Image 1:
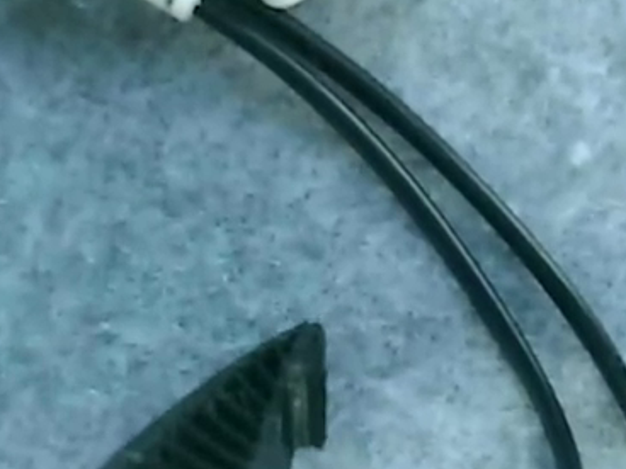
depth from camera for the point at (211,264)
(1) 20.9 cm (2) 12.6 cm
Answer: 2
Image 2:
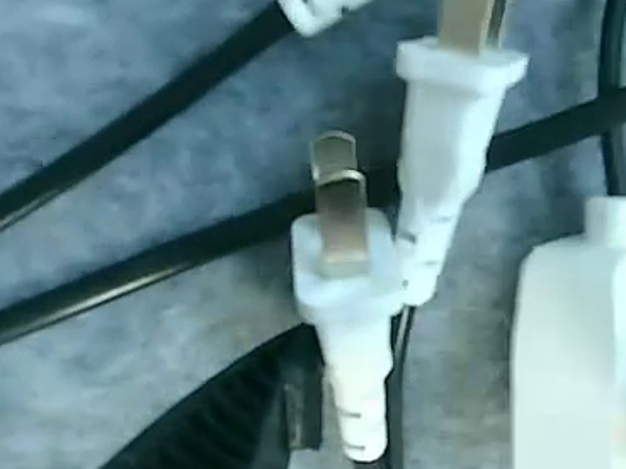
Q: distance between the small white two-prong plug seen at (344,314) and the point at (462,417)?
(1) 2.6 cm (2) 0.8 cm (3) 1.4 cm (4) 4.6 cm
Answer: 4
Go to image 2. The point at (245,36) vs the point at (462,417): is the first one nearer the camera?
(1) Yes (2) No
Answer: 1
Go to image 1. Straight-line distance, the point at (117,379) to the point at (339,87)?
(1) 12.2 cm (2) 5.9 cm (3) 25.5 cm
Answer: 2
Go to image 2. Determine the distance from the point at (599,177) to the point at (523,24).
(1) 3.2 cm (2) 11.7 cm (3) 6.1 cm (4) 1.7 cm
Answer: 1
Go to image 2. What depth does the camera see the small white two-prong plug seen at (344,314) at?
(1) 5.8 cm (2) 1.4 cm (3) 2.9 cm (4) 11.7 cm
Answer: 4
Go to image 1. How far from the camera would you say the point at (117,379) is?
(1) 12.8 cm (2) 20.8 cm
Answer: 1
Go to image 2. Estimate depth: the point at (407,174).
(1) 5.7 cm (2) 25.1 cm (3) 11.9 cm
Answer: 3
